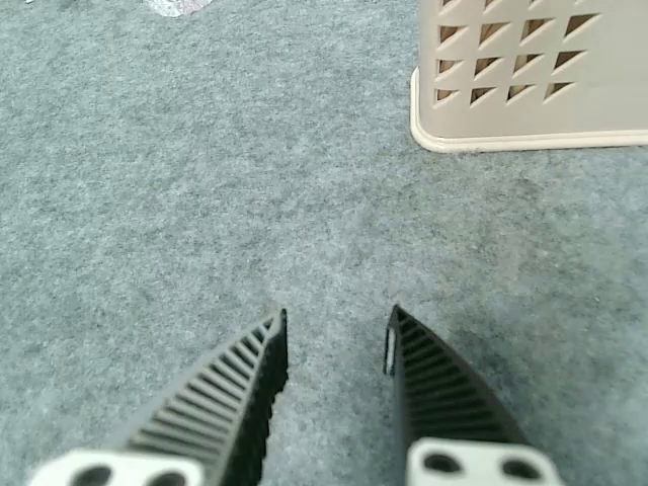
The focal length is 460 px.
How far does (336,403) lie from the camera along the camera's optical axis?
0.171 meters

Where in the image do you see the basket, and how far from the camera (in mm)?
(527,82), 187 mm

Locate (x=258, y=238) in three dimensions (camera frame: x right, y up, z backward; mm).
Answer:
(-25, -1, -204)

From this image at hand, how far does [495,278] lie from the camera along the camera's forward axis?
0.181m

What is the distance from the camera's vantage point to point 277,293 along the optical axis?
18.9cm

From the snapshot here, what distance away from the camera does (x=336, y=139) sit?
222 millimetres

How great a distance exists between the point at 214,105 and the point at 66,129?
0.081 m

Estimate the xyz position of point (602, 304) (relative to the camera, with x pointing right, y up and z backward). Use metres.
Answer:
(0.106, -0.025, -0.171)

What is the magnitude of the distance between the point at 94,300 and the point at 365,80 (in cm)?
16.4

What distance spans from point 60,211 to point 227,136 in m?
0.086

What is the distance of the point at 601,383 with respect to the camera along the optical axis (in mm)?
160

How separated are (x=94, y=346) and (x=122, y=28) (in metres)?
0.205

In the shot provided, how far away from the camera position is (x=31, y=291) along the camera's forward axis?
0.200 metres

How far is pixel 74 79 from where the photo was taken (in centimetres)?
27.5

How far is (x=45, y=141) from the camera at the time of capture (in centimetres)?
24.6
